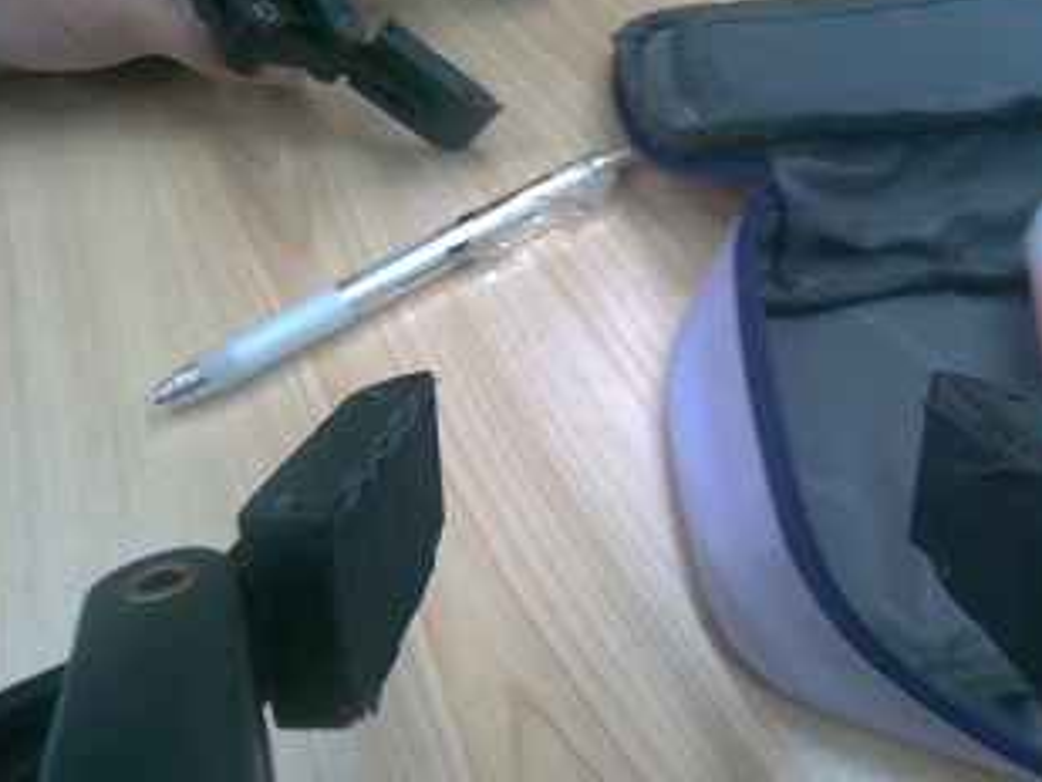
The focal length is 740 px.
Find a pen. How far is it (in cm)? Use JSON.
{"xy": [534, 207], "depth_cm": 20.5}
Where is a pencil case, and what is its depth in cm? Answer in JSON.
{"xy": [918, 106], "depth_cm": 18.1}
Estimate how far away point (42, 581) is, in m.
0.16
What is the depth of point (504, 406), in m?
0.18
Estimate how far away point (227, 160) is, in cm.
23.2
